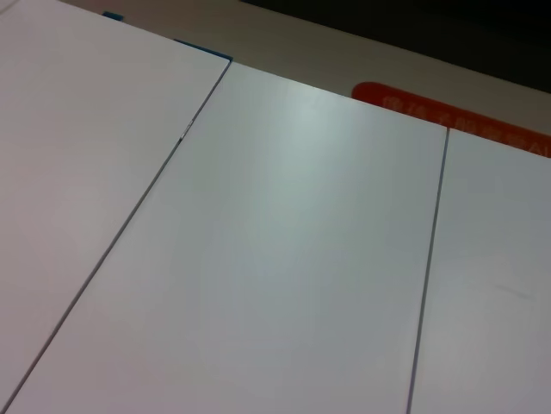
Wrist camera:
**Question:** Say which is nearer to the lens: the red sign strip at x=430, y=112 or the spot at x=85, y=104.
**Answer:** The spot at x=85, y=104.

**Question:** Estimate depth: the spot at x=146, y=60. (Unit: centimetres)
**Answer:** ~88.3 centimetres.

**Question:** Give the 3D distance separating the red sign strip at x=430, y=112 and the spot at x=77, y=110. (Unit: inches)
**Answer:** ~63.1 inches.

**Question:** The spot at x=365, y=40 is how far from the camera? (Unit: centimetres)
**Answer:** ~232.9 centimetres.

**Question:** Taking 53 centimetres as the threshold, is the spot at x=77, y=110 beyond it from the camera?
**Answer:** Yes.

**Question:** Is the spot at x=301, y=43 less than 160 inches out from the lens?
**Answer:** Yes.

